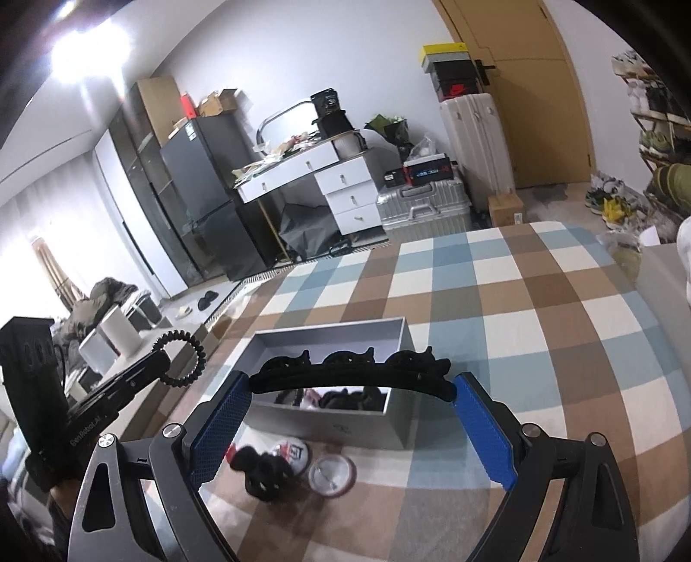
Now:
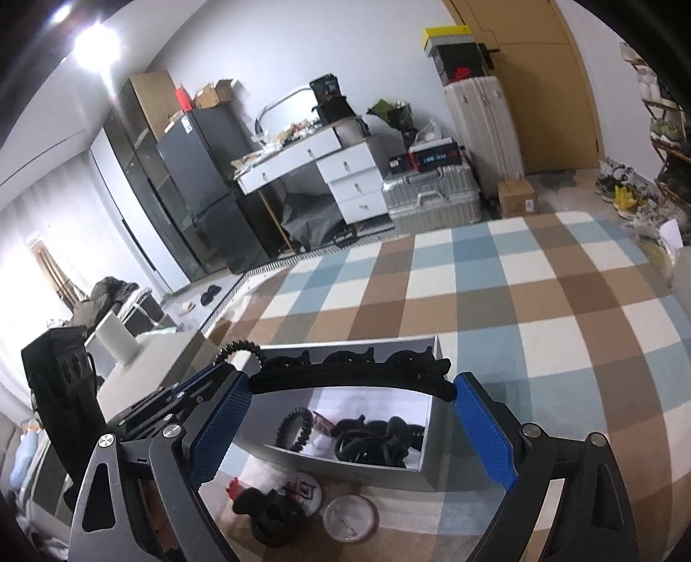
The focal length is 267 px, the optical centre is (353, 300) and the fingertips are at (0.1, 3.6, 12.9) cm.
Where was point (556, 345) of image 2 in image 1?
[516, 332]
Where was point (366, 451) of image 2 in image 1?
[345, 407]
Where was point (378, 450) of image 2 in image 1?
[354, 405]
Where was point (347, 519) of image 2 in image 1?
[330, 475]
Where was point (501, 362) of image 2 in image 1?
[465, 346]
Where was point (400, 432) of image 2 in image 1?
[374, 394]
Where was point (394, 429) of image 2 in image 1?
[369, 393]
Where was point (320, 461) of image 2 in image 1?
[307, 412]
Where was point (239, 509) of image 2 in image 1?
[235, 466]
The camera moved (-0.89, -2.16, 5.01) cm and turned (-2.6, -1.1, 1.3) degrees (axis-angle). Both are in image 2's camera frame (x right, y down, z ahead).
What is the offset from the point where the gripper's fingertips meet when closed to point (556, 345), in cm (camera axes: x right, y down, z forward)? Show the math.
In image 1: (516, 332)
Lens distortion: too large to triangulate
Depth ≈ 18.8 cm
Right of the camera ≈ 18.4 cm
Down from the camera ≈ 4.1 cm
From the fingertips = (right, down, depth) - fingertips = (18.4, 4.1, 18.8) - (0.1, 3.6, 12.9) = (18.3, 0.5, 5.9) cm
Would the fingertips close on that exact spot? no
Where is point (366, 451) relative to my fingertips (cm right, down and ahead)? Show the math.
In image 1: (345, 407)
Lens distortion: too large to triangulate
Depth ≈ 15.0 cm
Right of the camera ≈ 0.9 cm
Down from the camera ≈ 9.6 cm
From the fingertips = (right, down, depth) - fingertips = (0.9, 9.6, 15.0) - (0.1, 3.6, 12.9) = (0.8, 6.0, 2.1) cm
Would the fingertips close on that exact spot? no
